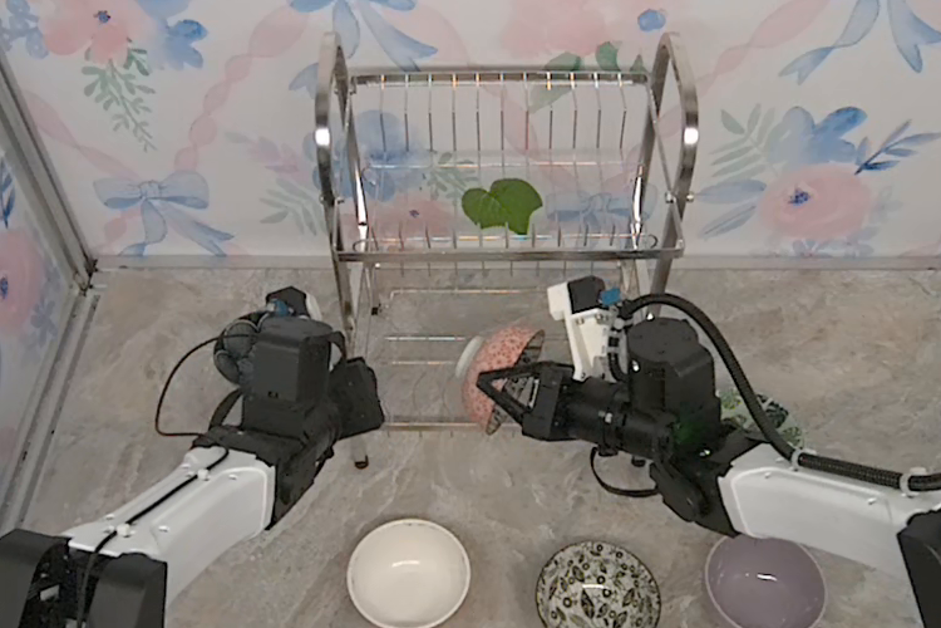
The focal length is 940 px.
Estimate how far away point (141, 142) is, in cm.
112.9
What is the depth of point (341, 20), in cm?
100.8
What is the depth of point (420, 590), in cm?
92.0
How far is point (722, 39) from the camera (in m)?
1.023
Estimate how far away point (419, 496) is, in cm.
101.7
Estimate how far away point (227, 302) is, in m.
1.192
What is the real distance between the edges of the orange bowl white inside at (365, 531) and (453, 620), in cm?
12.1
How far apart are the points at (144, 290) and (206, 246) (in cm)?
10.2
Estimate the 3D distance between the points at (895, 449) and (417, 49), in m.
0.698
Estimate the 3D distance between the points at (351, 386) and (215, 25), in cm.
45.1
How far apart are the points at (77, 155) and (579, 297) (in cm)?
68.0
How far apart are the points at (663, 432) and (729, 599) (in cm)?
26.6
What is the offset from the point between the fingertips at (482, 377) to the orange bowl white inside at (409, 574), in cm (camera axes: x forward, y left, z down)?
4.5, 7.2, 19.7
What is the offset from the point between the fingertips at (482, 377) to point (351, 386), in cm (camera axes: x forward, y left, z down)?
-3.3, 11.9, 0.7
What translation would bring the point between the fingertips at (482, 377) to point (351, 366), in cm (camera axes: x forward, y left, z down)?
-3.9, 11.8, -1.1
